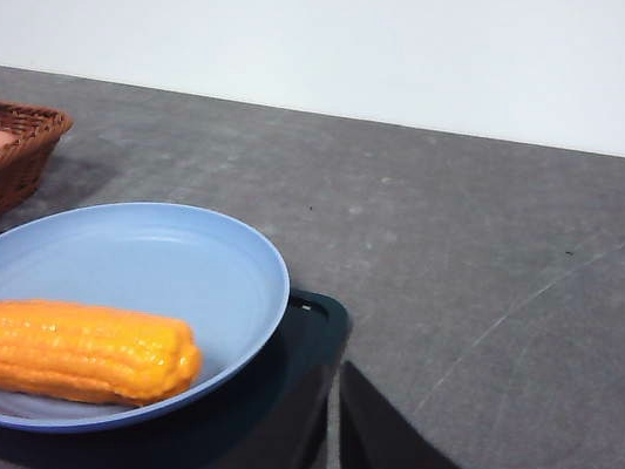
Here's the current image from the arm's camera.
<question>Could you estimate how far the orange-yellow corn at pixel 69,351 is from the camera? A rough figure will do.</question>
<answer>24 cm.</answer>
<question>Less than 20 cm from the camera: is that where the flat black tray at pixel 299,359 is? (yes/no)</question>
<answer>No.</answer>
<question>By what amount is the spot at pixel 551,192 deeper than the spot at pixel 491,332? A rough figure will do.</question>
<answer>21 cm.</answer>
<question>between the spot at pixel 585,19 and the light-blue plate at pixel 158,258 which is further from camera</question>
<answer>The spot at pixel 585,19.</answer>
